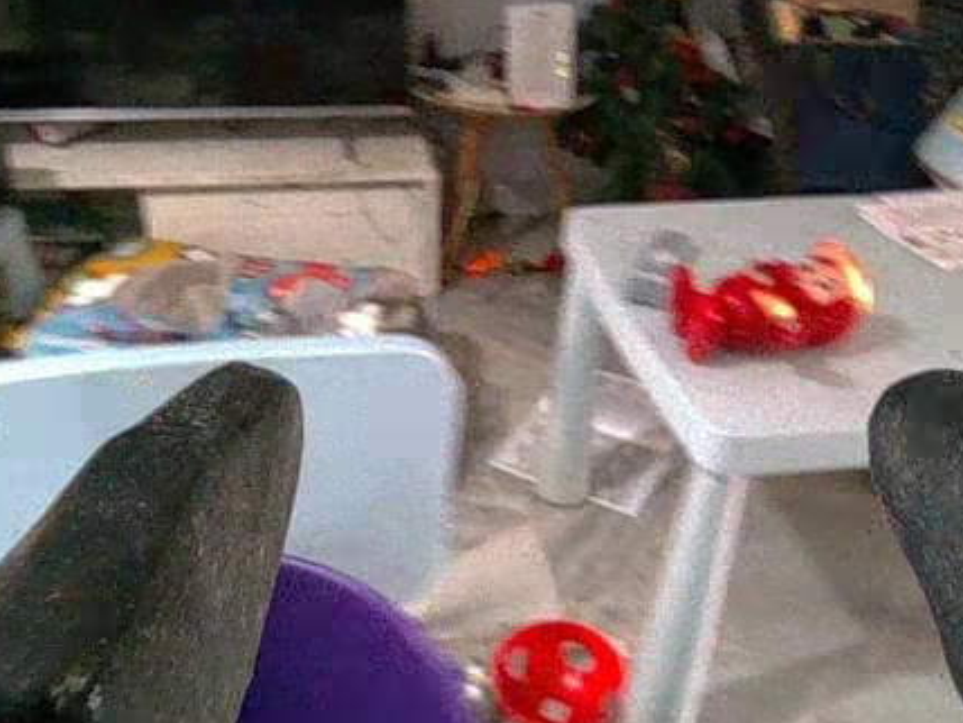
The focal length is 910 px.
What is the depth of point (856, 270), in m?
0.872
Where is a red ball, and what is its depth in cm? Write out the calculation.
Location: (560, 679)
Opposite edges: (492, 656), (616, 703)
Span in the image = sqrt((616 - 492)**2 + (703 - 656)**2) = 133 px
Real span ~ 15.0 cm
Depth = focal length * real span / span in the image = 910 * 15.0 / 133 = 102.6 cm
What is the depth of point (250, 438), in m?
0.081
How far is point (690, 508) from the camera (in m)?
0.855
